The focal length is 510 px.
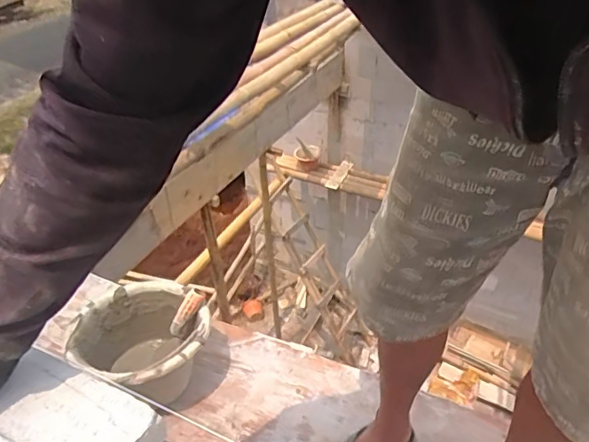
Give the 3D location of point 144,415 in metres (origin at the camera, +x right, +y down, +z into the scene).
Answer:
(-0.121, 0.158, 0.424)

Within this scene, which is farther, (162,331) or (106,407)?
(162,331)

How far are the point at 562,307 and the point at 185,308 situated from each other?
70.5cm

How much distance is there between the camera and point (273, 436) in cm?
96.5

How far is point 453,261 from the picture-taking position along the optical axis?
1.879ft

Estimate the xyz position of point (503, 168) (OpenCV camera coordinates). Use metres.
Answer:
(0.211, -0.053, 0.501)

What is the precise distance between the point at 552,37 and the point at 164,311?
1005mm

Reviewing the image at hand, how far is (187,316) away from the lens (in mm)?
1019

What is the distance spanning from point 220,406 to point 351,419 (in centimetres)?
26.1

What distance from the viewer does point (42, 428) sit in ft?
1.352

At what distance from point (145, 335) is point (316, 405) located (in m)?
0.378

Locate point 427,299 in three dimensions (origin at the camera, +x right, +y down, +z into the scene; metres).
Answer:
(0.160, 0.095, 0.605)

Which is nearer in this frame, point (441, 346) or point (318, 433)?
point (441, 346)

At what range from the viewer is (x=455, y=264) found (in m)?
0.579

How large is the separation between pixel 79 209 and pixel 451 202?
0.362 metres

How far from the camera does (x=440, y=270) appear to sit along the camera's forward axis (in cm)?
58.7

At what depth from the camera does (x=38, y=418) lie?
0.419 meters

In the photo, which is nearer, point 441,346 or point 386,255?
point 386,255

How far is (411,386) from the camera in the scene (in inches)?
30.60

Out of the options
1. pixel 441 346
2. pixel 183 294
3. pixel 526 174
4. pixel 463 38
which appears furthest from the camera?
pixel 183 294

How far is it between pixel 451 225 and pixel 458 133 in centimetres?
10.4

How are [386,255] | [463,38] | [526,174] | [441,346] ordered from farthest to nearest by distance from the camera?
1. [441,346]
2. [386,255]
3. [526,174]
4. [463,38]

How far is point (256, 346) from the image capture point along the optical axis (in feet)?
3.746
